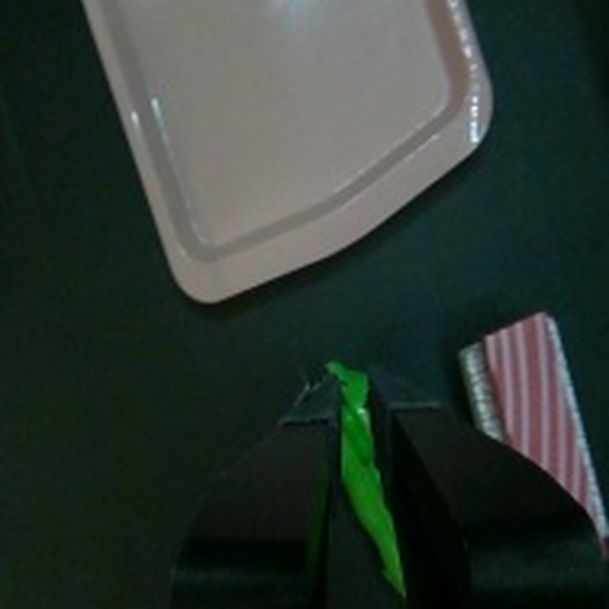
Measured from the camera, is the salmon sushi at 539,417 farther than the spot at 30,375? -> No.
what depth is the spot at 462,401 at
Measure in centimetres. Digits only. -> 22.4
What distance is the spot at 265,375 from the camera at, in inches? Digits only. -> 9.3
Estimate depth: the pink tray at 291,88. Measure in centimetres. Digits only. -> 24.2
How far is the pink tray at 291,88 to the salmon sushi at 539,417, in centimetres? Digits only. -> 15.5
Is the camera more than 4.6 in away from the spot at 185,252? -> Yes.
